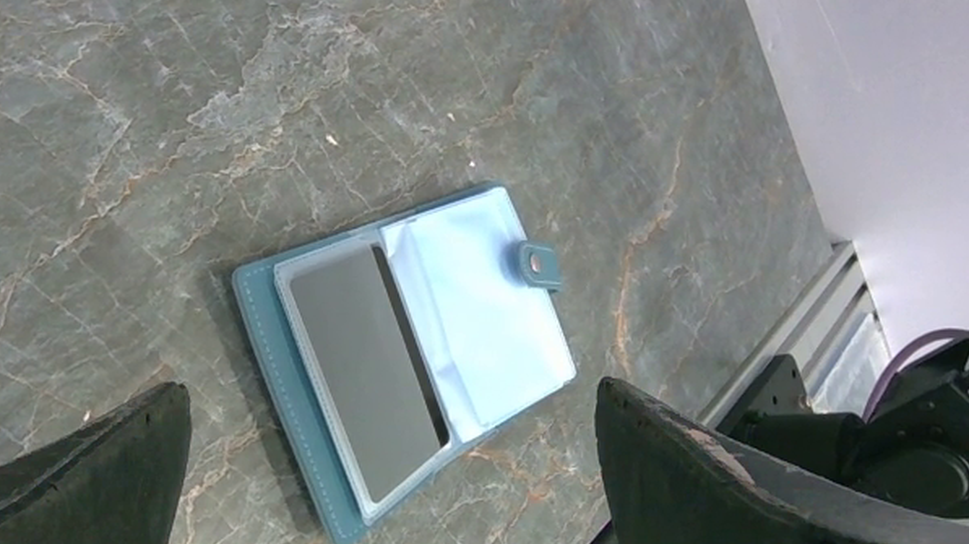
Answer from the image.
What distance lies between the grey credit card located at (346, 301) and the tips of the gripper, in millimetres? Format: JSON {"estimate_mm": 116}
